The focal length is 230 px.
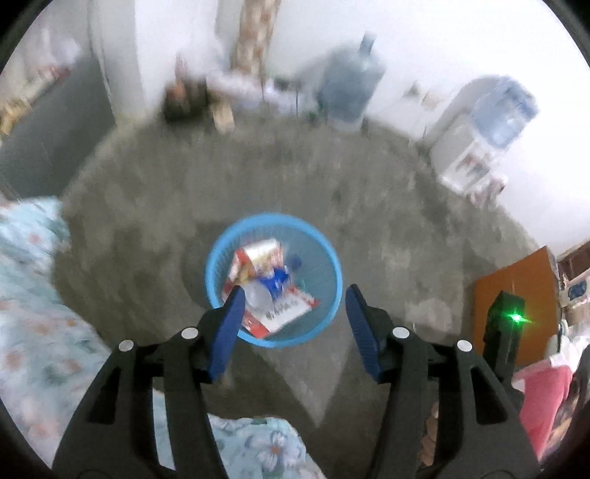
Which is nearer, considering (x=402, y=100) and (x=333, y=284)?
(x=333, y=284)

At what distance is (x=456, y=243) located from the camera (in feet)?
2.925

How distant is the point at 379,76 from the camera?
0.795 m

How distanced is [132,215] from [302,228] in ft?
1.828

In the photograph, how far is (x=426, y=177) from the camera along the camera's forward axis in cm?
104.6

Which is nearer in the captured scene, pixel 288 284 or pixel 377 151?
pixel 288 284

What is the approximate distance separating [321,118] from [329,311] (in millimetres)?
906

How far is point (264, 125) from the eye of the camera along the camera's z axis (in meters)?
0.890

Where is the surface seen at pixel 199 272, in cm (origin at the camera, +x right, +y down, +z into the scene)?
(-26.8, 10.3, 57.6)

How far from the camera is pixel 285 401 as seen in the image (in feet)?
1.580

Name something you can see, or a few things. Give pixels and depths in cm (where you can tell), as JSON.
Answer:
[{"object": "flowered blanket", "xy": [33, 294]}, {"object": "orange board", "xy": [517, 286]}, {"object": "Pepsi bottle", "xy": [275, 285], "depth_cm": 41.0}, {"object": "dispenser", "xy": [476, 147], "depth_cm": 82.6}, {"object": "blue plastic basket", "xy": [323, 254], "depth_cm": 46.1}]

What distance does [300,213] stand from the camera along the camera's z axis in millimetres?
735

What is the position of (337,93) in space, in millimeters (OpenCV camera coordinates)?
(185, -657, 891)

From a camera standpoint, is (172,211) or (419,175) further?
(419,175)

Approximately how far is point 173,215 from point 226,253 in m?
0.335

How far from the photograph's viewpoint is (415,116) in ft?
3.474

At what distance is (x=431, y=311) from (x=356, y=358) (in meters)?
0.360

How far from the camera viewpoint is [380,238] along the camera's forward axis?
77.6cm
